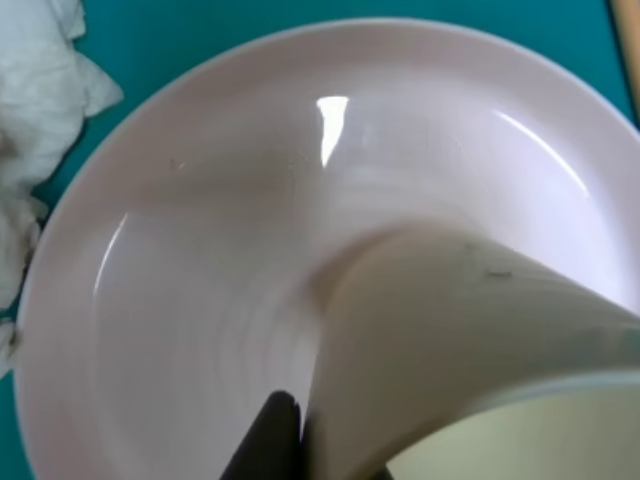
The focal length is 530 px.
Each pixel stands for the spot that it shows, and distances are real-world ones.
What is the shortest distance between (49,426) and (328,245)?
0.09m

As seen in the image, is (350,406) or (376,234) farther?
(376,234)

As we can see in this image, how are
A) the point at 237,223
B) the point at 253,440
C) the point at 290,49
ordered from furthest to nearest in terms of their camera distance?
1. the point at 237,223
2. the point at 290,49
3. the point at 253,440

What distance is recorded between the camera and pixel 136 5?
0.14 m

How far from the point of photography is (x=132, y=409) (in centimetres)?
15.2

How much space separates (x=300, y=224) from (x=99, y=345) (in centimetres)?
6.5

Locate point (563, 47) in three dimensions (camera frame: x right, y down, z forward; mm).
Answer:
(69, -54, 148)

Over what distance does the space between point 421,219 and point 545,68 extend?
5.1 centimetres

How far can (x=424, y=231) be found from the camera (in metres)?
0.15

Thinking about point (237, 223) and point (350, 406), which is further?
point (237, 223)

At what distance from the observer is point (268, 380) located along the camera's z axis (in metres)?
0.16

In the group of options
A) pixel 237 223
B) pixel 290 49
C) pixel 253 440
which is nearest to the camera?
pixel 253 440

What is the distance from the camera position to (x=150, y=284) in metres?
0.14

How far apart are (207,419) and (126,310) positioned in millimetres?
42

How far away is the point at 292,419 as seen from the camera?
0.08 m

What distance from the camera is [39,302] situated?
0.13 metres

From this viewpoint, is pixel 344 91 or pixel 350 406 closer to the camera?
pixel 350 406

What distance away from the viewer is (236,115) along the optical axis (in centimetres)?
13.5

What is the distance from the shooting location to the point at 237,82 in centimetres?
12.9

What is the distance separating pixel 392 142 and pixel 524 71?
38 millimetres

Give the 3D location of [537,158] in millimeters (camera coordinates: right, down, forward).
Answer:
(61, -23, 148)

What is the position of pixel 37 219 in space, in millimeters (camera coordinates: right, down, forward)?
(-70, -5, 129)

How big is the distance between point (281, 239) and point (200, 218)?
23mm
